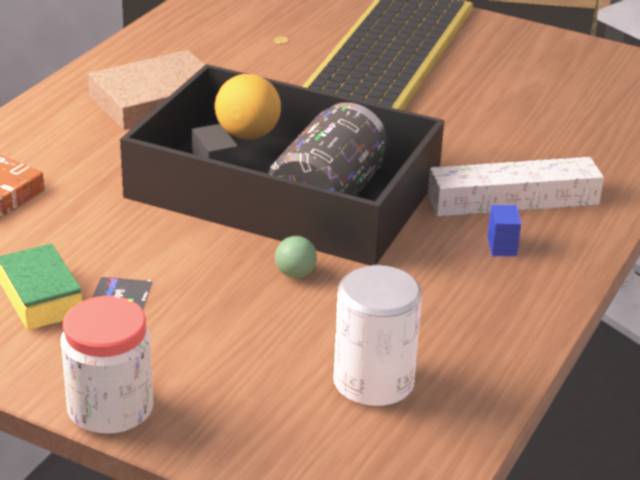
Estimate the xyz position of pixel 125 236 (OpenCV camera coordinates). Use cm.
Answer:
(-20.6, -0.4, 147.0)

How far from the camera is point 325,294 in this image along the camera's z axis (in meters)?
1.395

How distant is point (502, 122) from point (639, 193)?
0.210 meters

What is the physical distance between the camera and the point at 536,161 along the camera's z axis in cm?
155.4

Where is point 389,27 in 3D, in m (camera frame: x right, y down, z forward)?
(0.094, -0.288, 1.877)

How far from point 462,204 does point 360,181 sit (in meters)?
0.120

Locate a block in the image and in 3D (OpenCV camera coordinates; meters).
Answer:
(504,230), at (0.192, -0.010, 1.443)

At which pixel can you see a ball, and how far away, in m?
[296,257], 1.389 m

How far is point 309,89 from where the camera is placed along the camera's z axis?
1.598 meters

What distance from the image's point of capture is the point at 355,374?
4.056 feet

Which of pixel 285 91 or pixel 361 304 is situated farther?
pixel 285 91

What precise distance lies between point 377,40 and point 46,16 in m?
0.573

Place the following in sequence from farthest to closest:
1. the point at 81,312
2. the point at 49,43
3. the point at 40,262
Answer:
the point at 49,43
the point at 40,262
the point at 81,312

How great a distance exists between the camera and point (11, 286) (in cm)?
134.5

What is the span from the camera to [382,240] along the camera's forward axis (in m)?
1.439

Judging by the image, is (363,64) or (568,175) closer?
(568,175)

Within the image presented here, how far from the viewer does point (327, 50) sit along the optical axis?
6.075ft

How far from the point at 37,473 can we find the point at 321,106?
116.1cm

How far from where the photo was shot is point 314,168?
1439 mm
